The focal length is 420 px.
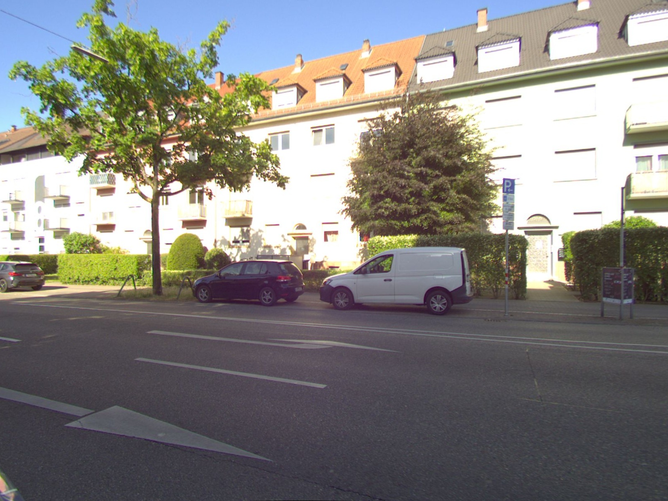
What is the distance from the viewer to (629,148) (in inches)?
793

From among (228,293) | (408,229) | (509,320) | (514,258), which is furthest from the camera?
(408,229)

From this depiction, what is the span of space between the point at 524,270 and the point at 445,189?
529cm

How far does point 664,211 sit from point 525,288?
9907mm

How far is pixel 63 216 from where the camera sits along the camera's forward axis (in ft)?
117

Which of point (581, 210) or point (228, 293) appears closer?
point (228, 293)

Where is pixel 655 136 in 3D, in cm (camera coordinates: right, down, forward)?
(1445, -501, 1986)

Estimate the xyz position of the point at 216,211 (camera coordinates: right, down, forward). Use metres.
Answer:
(-8.31, -2.67, 28.96)

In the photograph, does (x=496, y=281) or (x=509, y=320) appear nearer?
(x=509, y=320)

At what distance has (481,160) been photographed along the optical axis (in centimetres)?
1875

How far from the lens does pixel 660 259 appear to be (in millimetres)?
13631

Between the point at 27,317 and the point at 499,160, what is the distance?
21.4 metres

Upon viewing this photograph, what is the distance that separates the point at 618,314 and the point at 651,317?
2.31 feet

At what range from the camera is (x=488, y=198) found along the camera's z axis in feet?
62.8

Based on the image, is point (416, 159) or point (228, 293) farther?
point (416, 159)

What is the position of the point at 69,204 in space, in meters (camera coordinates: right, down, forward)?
(-23.25, -3.94, 35.07)

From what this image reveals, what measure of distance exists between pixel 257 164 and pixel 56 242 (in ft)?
100.0

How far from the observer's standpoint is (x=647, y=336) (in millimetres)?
8105

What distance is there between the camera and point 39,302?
1476 centimetres

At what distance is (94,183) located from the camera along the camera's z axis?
108ft

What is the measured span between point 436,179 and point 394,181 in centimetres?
194

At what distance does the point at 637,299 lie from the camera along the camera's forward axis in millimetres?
11139

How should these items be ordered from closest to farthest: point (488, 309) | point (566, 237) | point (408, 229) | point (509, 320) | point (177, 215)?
1. point (509, 320)
2. point (488, 309)
3. point (566, 237)
4. point (408, 229)
5. point (177, 215)
